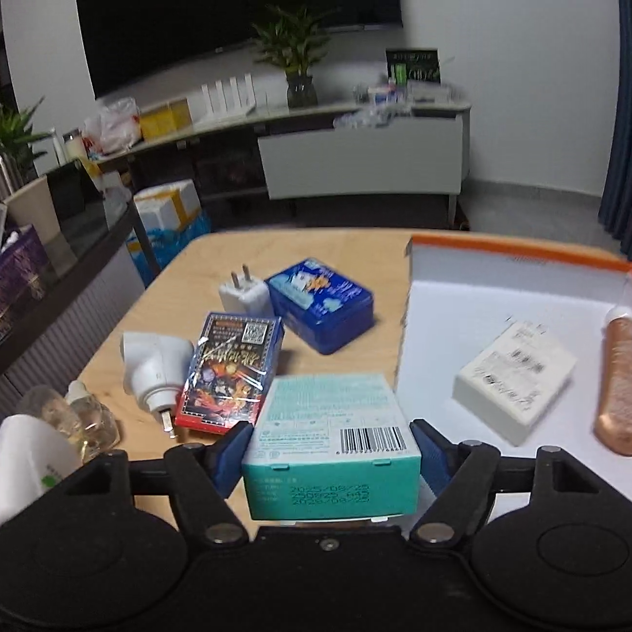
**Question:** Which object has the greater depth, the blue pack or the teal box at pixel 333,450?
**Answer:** The blue pack

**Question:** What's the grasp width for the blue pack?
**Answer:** Roughly 6.2 cm

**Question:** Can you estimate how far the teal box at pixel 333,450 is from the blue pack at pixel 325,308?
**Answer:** Roughly 16.7 cm

